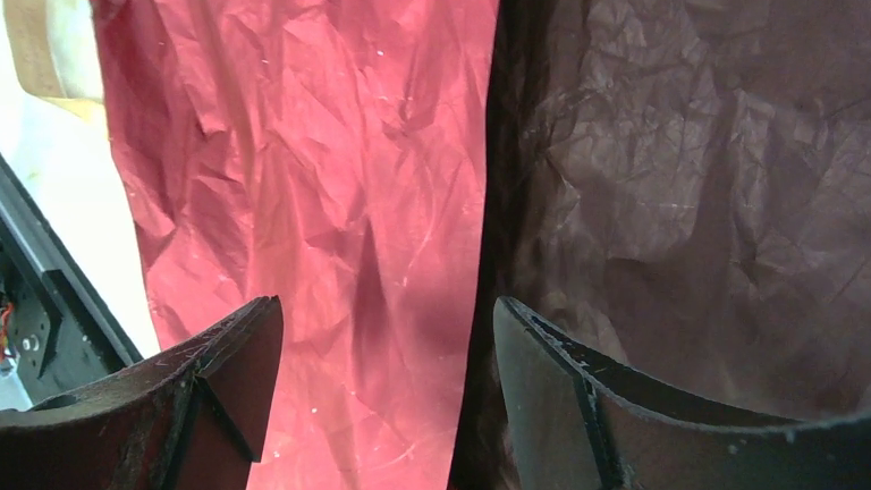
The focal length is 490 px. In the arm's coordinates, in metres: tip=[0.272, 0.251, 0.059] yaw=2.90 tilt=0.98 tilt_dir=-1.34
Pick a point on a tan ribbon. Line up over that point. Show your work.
Tan ribbon: at (17, 7)
Where the gripper would land: (407, 302)
Error right in the image ~ -0.360 m
Error up in the image ~ 0.185 m
Image right, in the arm's axes = (cos(yaw), sin(yaw)) = (cos(2.90), sin(2.90)) = (-0.971, 0.239)
Image up, in the arm's axes = (-sin(yaw), cos(yaw)) = (-0.239, -0.971)
Move = error right * image right + error up * image up = -0.360 * (-0.971, 0.239) + 0.185 * (-0.239, -0.971) = (0.305, -0.266) m
Target = tip + move = (0.272, 0.251) + (0.305, -0.266) = (0.577, -0.015) m
Distance to move = sqrt(0.305**2 + (-0.266)**2) = 0.405 m
Lined up before the move (within 0.02 m)? 0.405 >= 0.02, so no
